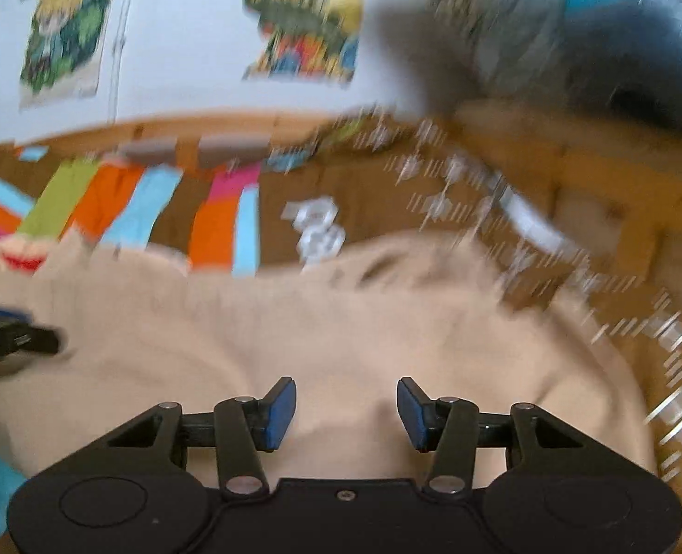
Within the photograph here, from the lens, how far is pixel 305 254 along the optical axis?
426 millimetres

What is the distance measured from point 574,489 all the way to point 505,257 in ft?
1.105

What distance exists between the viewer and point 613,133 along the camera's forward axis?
303mm

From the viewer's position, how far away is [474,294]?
256 mm

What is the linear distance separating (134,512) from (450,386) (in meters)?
0.183

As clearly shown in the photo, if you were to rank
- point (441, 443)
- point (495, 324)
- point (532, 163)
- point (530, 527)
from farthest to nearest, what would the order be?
1. point (532, 163)
2. point (495, 324)
3. point (441, 443)
4. point (530, 527)

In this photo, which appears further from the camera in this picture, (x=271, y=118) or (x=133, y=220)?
(x=271, y=118)

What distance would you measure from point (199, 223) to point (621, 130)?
0.576m

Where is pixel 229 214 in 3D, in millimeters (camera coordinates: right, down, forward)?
(-160, -91, 471)

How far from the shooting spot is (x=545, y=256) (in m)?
0.324

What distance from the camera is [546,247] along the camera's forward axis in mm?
348

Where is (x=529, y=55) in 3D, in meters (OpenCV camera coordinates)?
(0.258, -0.315, 0.355)

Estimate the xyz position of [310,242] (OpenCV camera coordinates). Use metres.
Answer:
(-0.039, -0.045, 0.441)

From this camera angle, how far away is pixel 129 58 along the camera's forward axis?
0.545m

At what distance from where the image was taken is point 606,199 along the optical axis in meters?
0.327

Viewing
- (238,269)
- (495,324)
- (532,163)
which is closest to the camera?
(495,324)

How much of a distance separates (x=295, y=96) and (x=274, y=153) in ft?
0.510

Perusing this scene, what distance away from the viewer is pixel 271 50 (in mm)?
620

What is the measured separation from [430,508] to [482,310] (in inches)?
8.35

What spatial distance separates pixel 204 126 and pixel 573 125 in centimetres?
64.0

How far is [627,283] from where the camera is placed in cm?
21.8

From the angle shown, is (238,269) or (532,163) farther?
(532,163)

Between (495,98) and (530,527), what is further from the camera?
(495,98)
